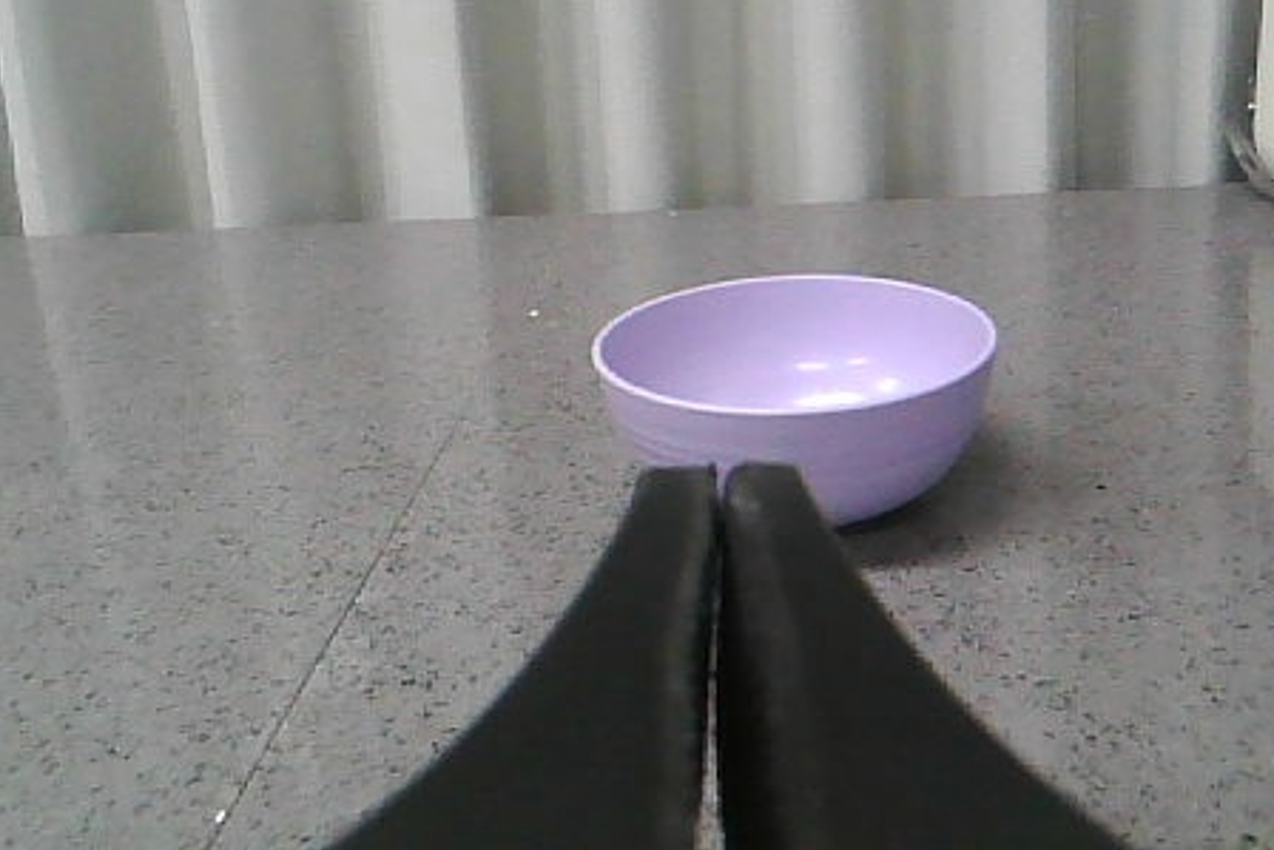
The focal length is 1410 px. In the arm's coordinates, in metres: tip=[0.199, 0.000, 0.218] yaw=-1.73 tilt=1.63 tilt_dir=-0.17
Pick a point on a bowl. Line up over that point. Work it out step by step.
Bowl: at (834, 376)
Where the gripper would land: below the image
Offset right in the image: about 0.035 m
Offset up in the image: about 0.362 m
Image right, in the arm's axes = (cos(yaw), sin(yaw)) = (cos(-1.73), sin(-1.73)) = (-0.159, -0.987)
Image up, in the arm's axes = (-sin(yaw), cos(yaw)) = (0.987, -0.159)
Move = offset right * image right + offset up * image up = 0.035 * (-0.159, -0.987) + 0.362 * (0.987, -0.159) = (0.352, -0.092) m
New position = tip + move = (0.199, 0.000) + (0.352, -0.092) = (0.551, -0.092) m
Distance to move = sqrt(0.352^2 + (-0.092)^2) = 0.364 m
Lined up already (within 0.02 m)? 0.364 >= 0.02, so no
